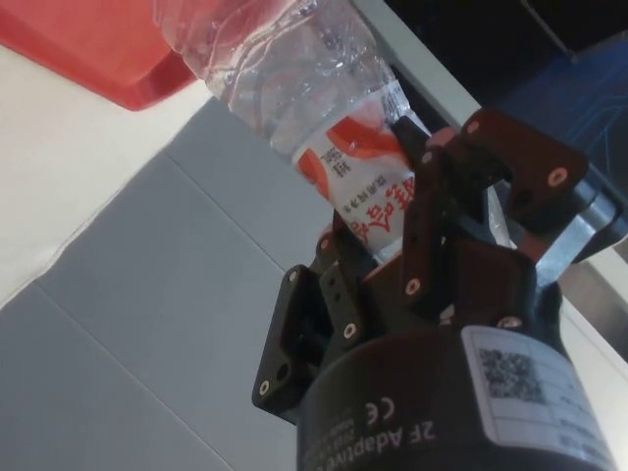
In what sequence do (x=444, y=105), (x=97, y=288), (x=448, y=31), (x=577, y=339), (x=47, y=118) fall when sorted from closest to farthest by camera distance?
(x=47, y=118) < (x=577, y=339) < (x=97, y=288) < (x=444, y=105) < (x=448, y=31)

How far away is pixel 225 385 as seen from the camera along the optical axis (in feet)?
4.438

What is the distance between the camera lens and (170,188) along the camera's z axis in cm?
131.1

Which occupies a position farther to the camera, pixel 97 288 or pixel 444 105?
pixel 444 105

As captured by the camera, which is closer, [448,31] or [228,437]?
[228,437]

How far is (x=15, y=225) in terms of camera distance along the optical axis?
0.492 m

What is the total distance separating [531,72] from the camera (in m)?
2.412

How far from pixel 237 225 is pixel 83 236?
13.30 inches

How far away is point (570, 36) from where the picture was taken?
2.314 m

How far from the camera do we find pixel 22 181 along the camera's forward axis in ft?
1.384

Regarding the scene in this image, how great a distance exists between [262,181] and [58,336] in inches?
22.45

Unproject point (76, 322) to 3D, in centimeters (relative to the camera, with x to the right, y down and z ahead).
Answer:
(-53.3, 17.0, 133.6)

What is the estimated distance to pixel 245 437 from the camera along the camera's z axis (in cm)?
136.2

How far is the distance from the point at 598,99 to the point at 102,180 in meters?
2.323

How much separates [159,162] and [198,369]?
1.540 feet

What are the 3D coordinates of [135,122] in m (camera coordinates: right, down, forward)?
(-0.157, -0.108, 0.523)

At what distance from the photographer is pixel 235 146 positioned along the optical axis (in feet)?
4.275
